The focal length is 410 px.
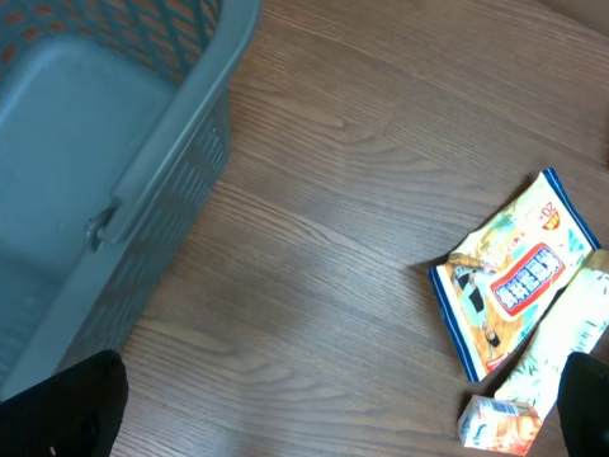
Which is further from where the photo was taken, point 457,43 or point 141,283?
point 457,43

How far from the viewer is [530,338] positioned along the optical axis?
1.498ft

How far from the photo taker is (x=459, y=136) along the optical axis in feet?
1.582

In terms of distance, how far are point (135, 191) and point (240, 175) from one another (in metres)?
0.285

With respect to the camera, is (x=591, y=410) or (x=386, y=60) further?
(x=386, y=60)

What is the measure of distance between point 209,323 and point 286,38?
0.336 metres

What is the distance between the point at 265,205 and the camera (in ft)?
1.534

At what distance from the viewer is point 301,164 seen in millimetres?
473

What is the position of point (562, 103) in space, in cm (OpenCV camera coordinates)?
(32.3, -15.7, 49.0)

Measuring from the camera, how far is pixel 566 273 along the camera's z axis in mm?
428

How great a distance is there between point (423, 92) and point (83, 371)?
48.1cm

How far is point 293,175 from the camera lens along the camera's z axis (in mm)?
472

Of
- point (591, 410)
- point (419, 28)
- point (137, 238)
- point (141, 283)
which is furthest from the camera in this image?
point (419, 28)

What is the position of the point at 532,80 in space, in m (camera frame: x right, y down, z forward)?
(0.284, -0.185, 0.491)

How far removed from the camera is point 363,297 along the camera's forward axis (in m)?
0.462

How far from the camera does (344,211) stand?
0.470m

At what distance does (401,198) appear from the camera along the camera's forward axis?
473 mm

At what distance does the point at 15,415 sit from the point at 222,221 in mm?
400

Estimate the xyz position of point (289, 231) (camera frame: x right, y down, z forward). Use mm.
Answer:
(-16, 4, 466)

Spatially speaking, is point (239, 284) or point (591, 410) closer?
point (591, 410)

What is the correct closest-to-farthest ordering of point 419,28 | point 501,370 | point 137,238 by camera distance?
point 137,238
point 501,370
point 419,28

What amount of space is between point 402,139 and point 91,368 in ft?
1.452

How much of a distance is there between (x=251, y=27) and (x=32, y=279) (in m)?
0.364
